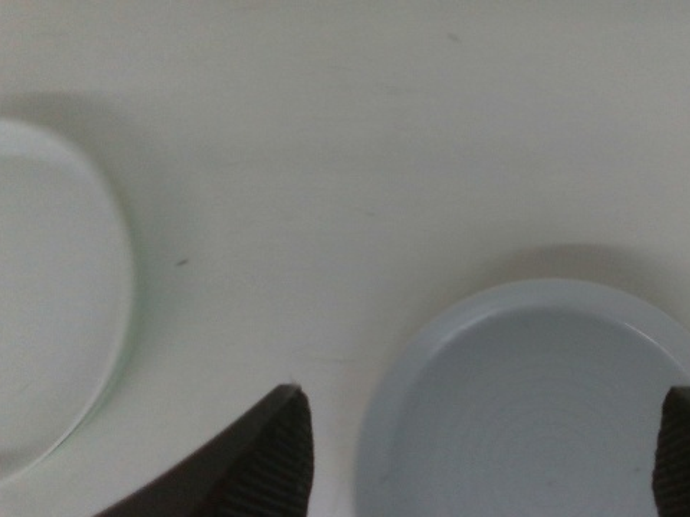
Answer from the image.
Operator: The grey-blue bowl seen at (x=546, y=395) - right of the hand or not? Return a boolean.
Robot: true
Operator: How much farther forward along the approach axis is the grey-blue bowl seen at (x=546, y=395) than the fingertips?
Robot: Still 17.3 centimeters.
